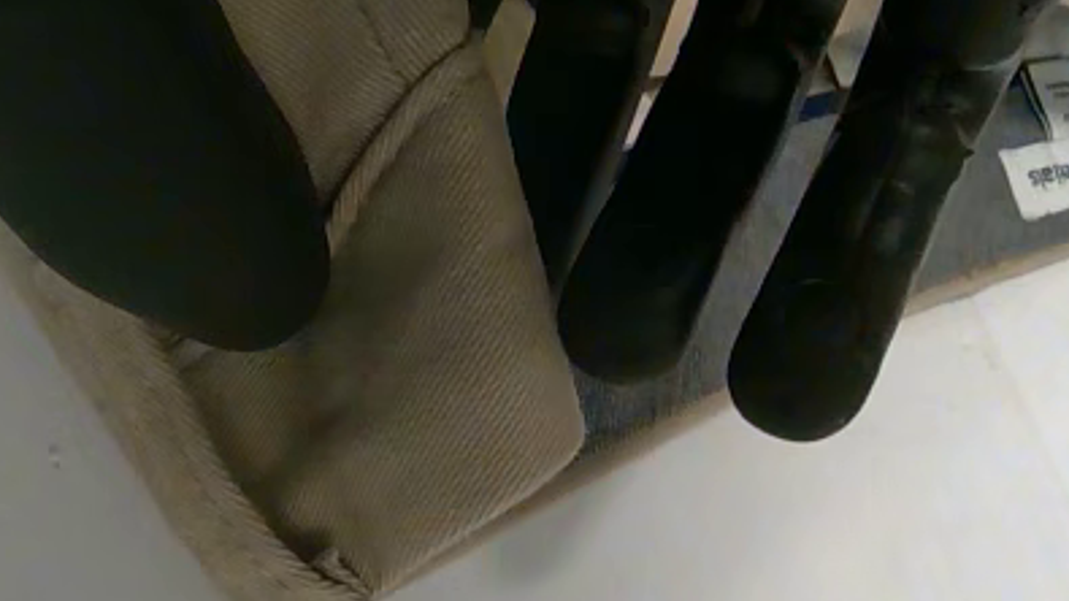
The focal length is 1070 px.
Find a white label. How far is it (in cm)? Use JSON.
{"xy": [1056, 79], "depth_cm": 25.4}
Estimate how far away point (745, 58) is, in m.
0.12
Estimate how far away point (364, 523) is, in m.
0.12
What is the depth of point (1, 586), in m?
0.13
